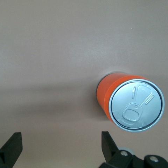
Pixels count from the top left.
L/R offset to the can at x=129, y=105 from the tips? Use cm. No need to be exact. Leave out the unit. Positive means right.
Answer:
19
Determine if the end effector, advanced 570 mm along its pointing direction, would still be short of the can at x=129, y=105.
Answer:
nope
